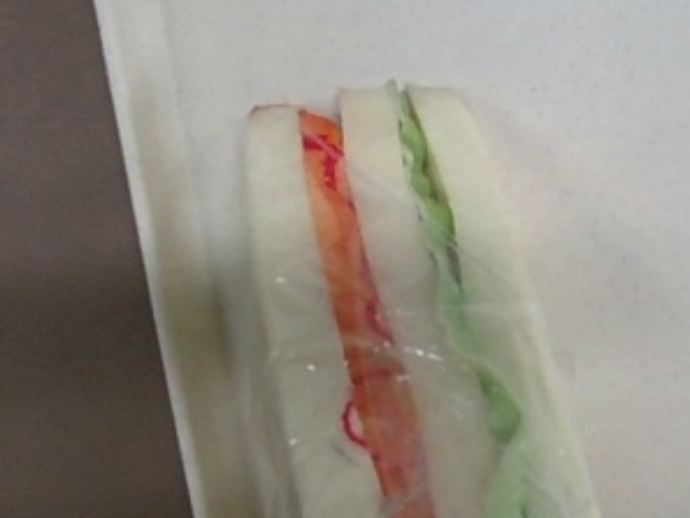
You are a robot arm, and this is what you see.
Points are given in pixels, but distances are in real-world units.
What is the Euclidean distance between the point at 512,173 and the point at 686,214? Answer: 4.2cm
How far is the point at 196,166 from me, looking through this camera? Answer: 21.8cm
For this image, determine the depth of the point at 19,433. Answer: 23.5cm
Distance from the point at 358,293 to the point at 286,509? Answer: 3.9cm
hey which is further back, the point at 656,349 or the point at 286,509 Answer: the point at 656,349
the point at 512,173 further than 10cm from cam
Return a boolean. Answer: true
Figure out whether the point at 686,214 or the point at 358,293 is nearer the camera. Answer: the point at 358,293
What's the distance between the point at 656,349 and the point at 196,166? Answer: 11.6cm
